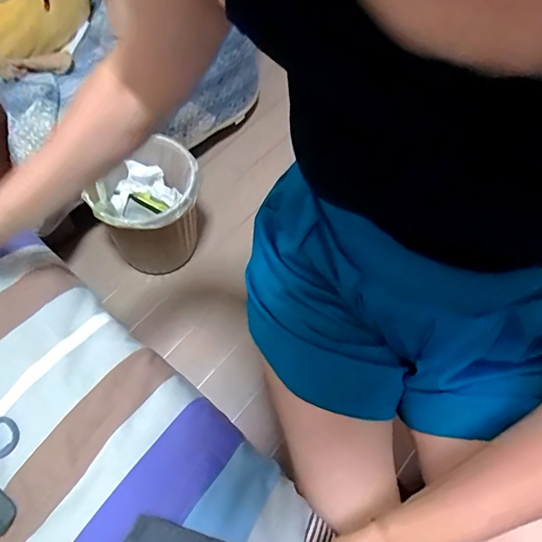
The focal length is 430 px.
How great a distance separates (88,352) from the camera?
1.599 ft

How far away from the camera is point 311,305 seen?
1.545ft

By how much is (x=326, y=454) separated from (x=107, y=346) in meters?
0.281

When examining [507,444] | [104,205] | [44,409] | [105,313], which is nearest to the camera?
[507,444]

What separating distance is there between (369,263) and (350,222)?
0.152ft

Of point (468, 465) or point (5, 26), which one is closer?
point (468, 465)

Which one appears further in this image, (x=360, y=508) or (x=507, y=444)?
(x=360, y=508)

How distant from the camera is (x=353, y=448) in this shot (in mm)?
470

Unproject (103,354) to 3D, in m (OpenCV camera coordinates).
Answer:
(-0.200, 0.100, 0.489)

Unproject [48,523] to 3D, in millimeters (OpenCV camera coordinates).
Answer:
(-220, 251, 391)

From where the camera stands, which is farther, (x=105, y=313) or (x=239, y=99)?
(x=239, y=99)

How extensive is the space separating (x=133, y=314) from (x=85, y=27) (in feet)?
2.379

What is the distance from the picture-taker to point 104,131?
43.2cm

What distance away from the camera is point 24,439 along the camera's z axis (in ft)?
1.369

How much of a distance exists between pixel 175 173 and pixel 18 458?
2.467 ft

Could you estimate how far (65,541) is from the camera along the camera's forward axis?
38.0cm

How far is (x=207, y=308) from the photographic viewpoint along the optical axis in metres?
1.178

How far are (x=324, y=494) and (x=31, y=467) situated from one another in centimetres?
30.6

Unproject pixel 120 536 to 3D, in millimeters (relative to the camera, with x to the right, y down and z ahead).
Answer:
(-143, 252, 379)

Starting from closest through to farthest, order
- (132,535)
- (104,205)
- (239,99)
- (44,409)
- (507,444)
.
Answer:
(507,444)
(132,535)
(44,409)
(104,205)
(239,99)

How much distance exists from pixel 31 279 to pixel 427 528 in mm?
511

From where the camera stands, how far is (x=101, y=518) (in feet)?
1.271

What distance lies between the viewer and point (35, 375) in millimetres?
457
